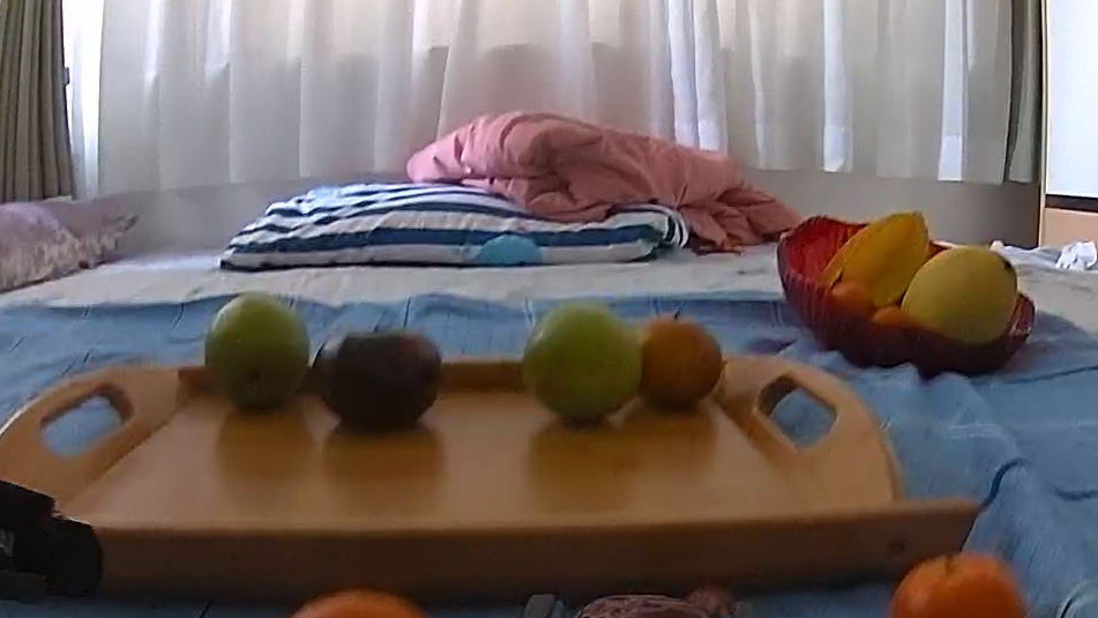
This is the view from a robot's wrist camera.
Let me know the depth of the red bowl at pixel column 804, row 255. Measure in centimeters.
71.0 cm
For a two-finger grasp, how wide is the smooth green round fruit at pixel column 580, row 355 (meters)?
0.057 m
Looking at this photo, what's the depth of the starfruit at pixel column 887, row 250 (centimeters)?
66.7 cm
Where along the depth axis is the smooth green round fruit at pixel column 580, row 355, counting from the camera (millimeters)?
407 mm
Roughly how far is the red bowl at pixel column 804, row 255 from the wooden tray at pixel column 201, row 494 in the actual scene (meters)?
0.531 m
